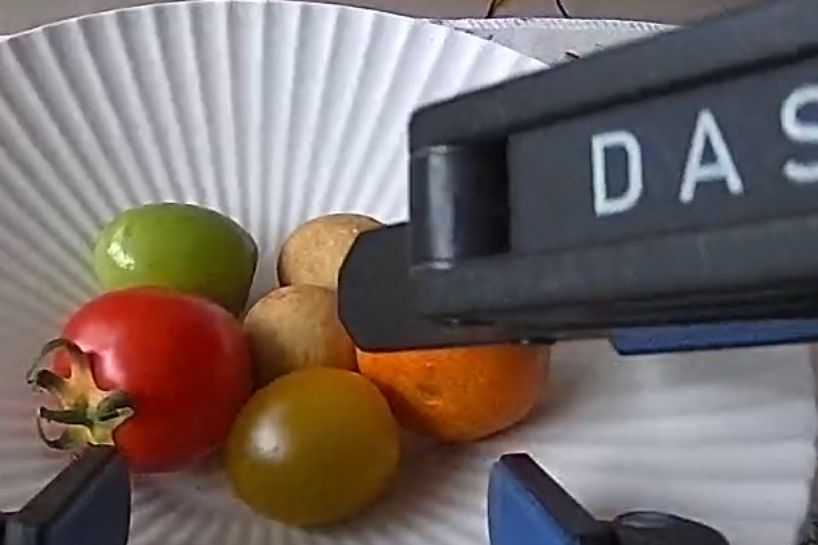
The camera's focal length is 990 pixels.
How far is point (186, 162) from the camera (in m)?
0.24
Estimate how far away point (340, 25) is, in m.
0.26
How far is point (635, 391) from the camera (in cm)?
18.9
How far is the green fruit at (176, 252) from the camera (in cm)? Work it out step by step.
True size ~ 3.4 cm
Endpoints: (97, 237), (256, 268)
Apparent size = sqrt((256 - 97)**2 + (268 - 237)**2) = 162 px
Depth = focal length * true size / apparent size = 990 * 3.4 / 162 = 20.8 cm
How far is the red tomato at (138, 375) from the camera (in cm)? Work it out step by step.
True size ~ 3.7 cm
Endpoints: (45, 349), (242, 404)
Apparent size = sqrt((242 - 45)**2 + (404 - 349)**2) = 205 px
Depth = focal length * true size / apparent size = 990 * 3.7 / 205 = 17.9 cm
